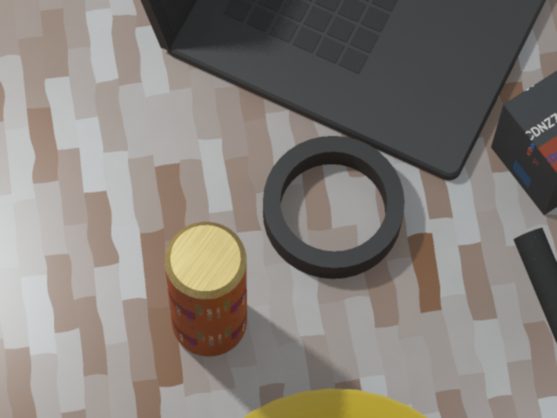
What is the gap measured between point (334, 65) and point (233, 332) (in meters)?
0.23

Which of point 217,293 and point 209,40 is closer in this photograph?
point 217,293

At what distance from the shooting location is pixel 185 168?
1430mm

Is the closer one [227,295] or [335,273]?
[227,295]

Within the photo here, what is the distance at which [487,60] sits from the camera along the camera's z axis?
57.15 inches

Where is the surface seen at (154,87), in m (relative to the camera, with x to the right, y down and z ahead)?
(-0.092, -0.090, 1.453)

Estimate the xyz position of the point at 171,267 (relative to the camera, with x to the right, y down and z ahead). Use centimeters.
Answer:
(-6.8, 3.8, 126.0)

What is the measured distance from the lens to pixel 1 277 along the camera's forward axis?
1398 millimetres

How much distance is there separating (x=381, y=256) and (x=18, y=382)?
0.27 metres

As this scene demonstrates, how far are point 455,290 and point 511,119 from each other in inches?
5.07

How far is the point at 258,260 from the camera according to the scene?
4.610ft

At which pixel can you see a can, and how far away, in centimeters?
[207, 287], 125.6 centimeters

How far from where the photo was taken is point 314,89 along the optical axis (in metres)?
1.44

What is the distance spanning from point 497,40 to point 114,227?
0.32 m

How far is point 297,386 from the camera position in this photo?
1372 millimetres

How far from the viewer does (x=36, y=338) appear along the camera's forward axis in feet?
4.53

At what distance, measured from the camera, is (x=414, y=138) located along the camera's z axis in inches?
56.22
